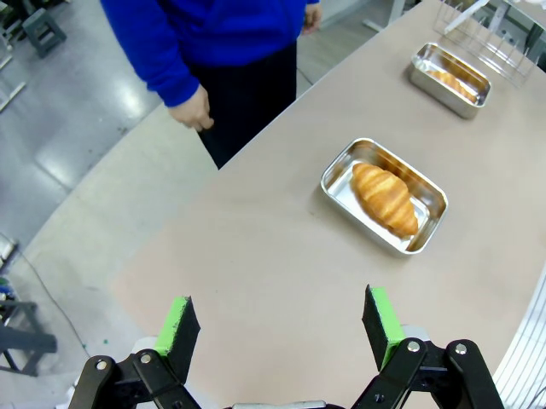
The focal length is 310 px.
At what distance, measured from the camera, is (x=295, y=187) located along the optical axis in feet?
1.671

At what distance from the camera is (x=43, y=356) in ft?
3.996

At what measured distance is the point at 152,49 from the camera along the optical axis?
0.449 meters

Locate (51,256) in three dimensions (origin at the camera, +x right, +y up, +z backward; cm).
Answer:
(-126.6, -26.8, -143.6)

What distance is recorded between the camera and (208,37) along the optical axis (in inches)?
20.09

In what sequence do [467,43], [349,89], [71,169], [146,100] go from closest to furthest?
[349,89] → [467,43] → [71,169] → [146,100]

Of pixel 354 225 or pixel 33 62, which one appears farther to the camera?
pixel 33 62

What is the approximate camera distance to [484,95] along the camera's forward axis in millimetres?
540

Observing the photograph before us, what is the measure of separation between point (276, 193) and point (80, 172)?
64.43 inches

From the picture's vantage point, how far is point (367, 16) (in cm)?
203.5

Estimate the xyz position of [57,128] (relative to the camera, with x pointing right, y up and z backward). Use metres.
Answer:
(-1.542, 0.578, -1.782)

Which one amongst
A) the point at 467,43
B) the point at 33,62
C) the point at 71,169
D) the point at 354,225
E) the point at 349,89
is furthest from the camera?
the point at 33,62

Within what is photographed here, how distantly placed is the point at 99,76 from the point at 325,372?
243.1cm

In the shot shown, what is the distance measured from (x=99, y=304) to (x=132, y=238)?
15.30 inches

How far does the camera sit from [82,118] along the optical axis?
179.2 cm

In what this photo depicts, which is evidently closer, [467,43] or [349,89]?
[349,89]

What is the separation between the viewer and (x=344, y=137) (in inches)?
21.42

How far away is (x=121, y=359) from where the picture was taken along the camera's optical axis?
1235 mm

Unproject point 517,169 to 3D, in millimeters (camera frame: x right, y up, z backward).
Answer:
(519, 84, -511)

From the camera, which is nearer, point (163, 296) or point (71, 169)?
point (163, 296)

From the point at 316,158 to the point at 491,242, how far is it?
14.12 inches

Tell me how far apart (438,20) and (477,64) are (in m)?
0.198

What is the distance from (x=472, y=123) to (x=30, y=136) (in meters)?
2.601
